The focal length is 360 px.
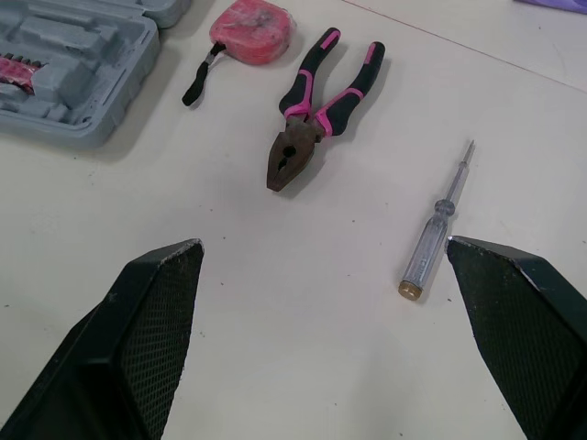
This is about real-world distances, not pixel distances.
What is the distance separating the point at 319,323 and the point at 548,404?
14.3 cm

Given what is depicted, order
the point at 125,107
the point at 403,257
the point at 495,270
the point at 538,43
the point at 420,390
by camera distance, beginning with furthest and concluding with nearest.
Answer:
1. the point at 538,43
2. the point at 125,107
3. the point at 403,257
4. the point at 420,390
5. the point at 495,270

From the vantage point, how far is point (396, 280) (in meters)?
0.21

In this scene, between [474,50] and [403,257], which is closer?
[403,257]

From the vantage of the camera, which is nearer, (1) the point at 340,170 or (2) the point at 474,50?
(1) the point at 340,170

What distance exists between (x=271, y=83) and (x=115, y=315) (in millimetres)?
248

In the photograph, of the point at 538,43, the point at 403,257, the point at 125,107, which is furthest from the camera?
the point at 538,43

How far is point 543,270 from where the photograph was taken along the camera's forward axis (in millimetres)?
72

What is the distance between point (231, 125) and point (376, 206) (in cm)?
11.8

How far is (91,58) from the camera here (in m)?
0.27

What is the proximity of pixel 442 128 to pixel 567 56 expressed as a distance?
146 millimetres

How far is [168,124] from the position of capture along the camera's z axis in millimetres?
257

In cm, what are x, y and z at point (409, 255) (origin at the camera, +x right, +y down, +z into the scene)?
(7.0, 2.1, 22.0)

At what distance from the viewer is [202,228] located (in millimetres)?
223

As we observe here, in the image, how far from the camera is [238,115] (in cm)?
26.3

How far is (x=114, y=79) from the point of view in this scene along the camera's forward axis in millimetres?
253

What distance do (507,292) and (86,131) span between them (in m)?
0.25

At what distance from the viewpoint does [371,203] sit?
234mm

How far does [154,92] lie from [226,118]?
6.1 centimetres

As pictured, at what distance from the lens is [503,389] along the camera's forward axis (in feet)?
0.26

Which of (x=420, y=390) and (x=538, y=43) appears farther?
(x=538, y=43)

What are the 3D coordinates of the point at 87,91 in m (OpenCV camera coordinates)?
(-0.146, -0.091, 0.250)

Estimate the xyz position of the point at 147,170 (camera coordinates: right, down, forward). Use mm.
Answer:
(-99, -34, 240)
